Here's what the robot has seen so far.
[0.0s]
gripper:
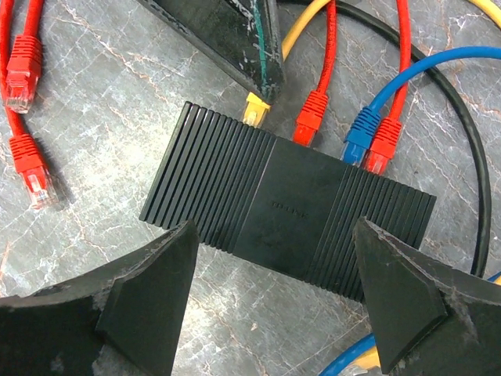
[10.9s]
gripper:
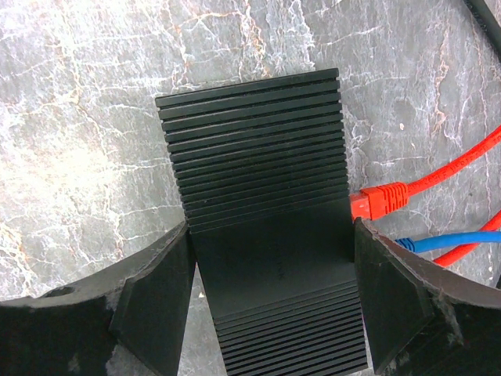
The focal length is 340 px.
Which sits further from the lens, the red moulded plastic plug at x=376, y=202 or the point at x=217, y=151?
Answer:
The red moulded plastic plug at x=376, y=202
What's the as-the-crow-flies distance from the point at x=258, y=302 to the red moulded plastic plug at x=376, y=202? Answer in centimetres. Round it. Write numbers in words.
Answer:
Seven centimetres
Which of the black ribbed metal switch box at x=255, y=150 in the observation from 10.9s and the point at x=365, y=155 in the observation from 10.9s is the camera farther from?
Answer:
The point at x=365, y=155 in the observation from 10.9s
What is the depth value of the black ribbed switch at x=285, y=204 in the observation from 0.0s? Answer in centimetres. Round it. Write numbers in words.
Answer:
Seventeen centimetres
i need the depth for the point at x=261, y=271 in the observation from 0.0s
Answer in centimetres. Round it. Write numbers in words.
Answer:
Twenty centimetres
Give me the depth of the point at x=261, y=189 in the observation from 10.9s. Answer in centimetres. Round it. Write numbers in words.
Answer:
Thirteen centimetres
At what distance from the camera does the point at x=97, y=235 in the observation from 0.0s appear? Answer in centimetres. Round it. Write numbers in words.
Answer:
Twenty centimetres
